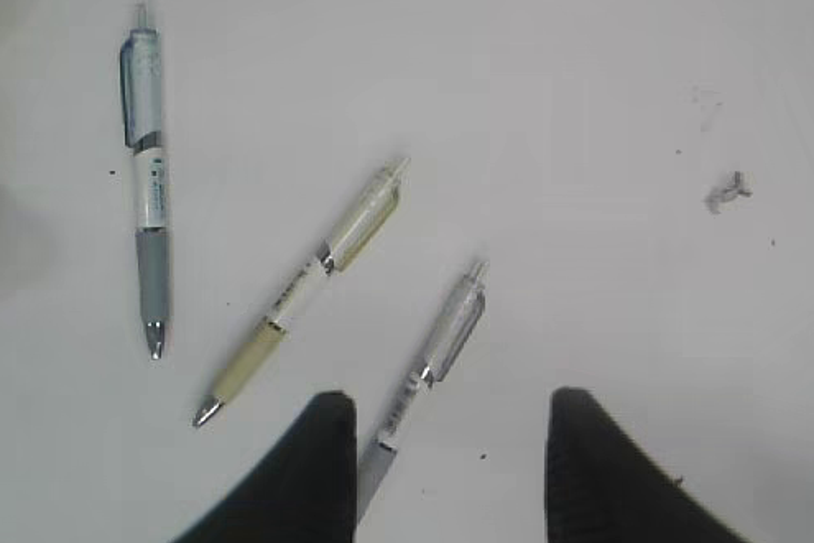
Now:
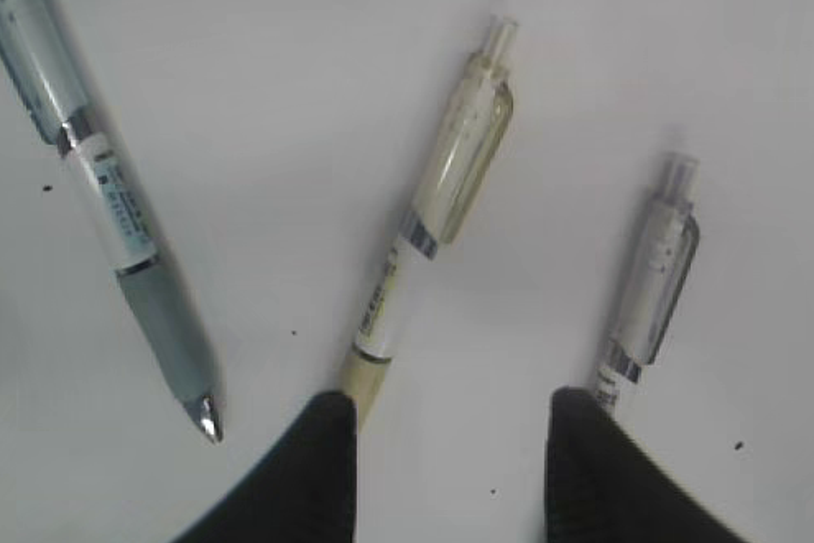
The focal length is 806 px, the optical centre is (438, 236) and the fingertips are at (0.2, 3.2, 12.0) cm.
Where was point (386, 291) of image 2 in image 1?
[296, 287]
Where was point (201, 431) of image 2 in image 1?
[149, 346]
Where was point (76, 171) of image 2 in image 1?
[139, 164]
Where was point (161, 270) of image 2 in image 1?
[163, 238]
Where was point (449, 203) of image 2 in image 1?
[348, 245]
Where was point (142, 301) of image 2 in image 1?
[145, 251]
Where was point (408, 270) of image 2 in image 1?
[314, 278]
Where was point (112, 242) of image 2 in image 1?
[142, 210]
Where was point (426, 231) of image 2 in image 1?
[331, 258]
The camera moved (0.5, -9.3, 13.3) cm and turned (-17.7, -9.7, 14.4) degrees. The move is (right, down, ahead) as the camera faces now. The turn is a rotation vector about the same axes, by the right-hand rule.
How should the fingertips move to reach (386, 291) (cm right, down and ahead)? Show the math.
Same point in image 1: (296, 287)
Lens distortion: small
With the camera's turn undone = (296, 287) rotated by (17.7, 9.7, -14.4) degrees = (417, 54)
Parallax in y = 54 - 291 = -237 px
Pixels from centre = 54 - 236 = -182 px
Depth = (focal length · move down - pixels from centre · move ahead) / parallax = (806 · (-9.3) - (-182) · 13.3) / (-237) = (-7495.8 - (-2420.6)) / (-237) = -5075.2 / (-237) = 21.4 cm
Right of the camera = (x - centre x) · depth / focal length = (386 - 438) · 21.4 / 806 = -1.4 cm
Down from the camera = (y - centre y) · depth / focal length = (291 - 236) · 21.4 / 806 = 1.5 cm
Offset = (right, down, depth) - fingertips = (-1.4, 1.5, 21.4) - (0.2, 3.2, 12.0) = (-1.6, -1.7, 9.4) cm
Is that point where the fingertips would close? no
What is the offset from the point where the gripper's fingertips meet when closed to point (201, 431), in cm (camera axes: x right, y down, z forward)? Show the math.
Same point in image 1: (149, 346)
Lens distortion: small
With the camera's turn undone = (149, 346) rotated by (17.7, 9.7, -14.4) degrees = (300, 147)
Parallax in y = 147 - 431 = -284 px
Pixels from centre = 147 - 236 = -89 px
Depth = (focal length · move down - pixels from centre · move ahead) / parallax = (806 · (-9.3) - (-89) · 13.3) / (-284) = (-7495.8 - (-1183.7)) / (-284) = -6312.1 / (-284) = 22.2 cm
Right of the camera = (x - centre x) · depth / focal length = (201 - 438) · 22.2 / 806 = -6.5 cm
Down from the camera = (y - centre y) · depth / focal length = (431 - 236) · 22.2 / 806 = 5.4 cm
Offset = (right, down, depth) - fingertips = (-6.5, 5.4, 22.2) - (0.2, 3.2, 12.0) = (-6.7, 2.2, 10.2) cm
Is that point where the fingertips would close? no
